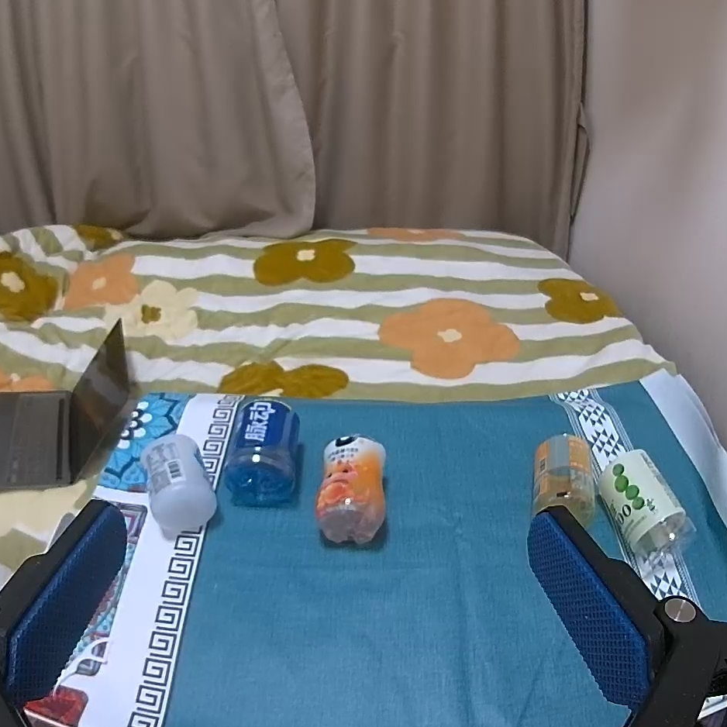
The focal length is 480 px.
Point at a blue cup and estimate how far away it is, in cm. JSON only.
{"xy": [262, 449], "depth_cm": 40.7}
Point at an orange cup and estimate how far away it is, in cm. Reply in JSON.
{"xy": [353, 488], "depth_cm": 37.5}
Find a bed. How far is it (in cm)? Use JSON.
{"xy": [334, 314], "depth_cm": 103.1}
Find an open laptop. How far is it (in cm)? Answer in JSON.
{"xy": [55, 430], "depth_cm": 78.1}
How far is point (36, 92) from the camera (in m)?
1.117
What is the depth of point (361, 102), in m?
1.273
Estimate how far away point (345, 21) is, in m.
1.117
